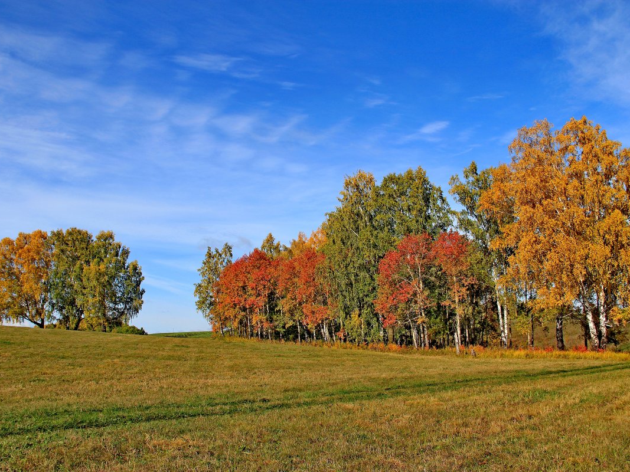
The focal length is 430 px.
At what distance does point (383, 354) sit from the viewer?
45.6m

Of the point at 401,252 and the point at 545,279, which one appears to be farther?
the point at 401,252

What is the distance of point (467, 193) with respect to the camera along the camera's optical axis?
166 feet

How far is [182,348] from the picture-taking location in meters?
47.5

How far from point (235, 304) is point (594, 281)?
191 ft

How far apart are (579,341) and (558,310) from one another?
3163cm

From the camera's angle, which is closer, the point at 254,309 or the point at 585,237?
the point at 585,237

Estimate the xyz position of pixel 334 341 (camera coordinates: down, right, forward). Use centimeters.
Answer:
(1672, 310, 6762)

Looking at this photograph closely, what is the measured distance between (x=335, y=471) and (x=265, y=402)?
9464 mm

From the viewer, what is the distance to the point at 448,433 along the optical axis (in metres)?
10.8

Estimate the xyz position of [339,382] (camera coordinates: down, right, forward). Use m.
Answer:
(7.75, 1.29, 22.64)

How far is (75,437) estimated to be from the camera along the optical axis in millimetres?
11099

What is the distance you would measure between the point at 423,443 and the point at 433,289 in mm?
43511

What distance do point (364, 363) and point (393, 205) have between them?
2874 centimetres

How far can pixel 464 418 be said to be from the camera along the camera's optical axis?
12430 millimetres

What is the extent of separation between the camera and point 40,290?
78687 mm

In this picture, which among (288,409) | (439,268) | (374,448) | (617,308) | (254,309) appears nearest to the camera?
(374,448)

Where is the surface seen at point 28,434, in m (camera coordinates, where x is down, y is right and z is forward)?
(5.27, -7.58, 11.60)

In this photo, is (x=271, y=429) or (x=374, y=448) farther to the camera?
(x=271, y=429)

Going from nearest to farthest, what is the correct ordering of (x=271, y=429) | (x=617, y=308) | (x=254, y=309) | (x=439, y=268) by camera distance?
1. (x=271, y=429)
2. (x=617, y=308)
3. (x=439, y=268)
4. (x=254, y=309)

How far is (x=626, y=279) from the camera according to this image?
115 ft

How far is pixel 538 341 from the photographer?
6958 centimetres

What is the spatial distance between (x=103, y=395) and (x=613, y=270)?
39.3 metres
